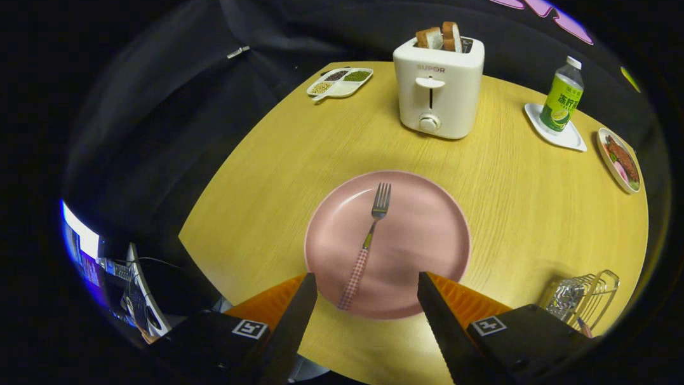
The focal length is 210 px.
* **camera range to the pink plate at [427, 240]:** 23 cm
* **farther target (the round wooden table at [516, 215], the divided dish at [340, 82]):** the divided dish
* **the fork at [366, 246] observed depth:** 24 cm
